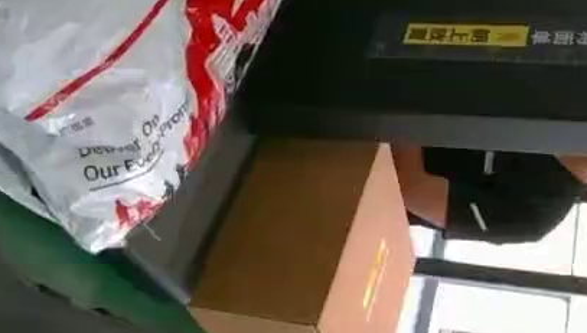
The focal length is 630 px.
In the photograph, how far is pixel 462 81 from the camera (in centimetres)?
46.1

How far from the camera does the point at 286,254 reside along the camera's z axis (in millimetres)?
507

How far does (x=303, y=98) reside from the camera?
50.0 centimetres

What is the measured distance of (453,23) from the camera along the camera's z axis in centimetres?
49.6

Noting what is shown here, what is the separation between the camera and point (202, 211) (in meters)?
0.494

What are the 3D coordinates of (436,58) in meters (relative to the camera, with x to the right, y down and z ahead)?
(0.111, -0.083, 0.482)

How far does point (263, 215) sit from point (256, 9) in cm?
20.8

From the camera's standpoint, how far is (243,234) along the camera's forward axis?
0.523 metres

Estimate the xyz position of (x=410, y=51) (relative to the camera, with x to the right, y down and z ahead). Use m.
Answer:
(0.093, -0.091, 0.494)

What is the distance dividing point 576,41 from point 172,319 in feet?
1.224

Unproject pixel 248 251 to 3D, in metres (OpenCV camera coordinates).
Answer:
(-0.035, 0.070, 0.512)

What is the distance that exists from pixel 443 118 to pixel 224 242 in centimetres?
20.4

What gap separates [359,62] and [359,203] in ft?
0.387

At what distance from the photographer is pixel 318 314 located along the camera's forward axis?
472mm

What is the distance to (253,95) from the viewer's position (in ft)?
1.706

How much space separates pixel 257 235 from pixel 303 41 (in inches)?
6.58

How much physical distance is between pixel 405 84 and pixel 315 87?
73mm

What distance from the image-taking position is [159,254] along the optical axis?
0.444 metres
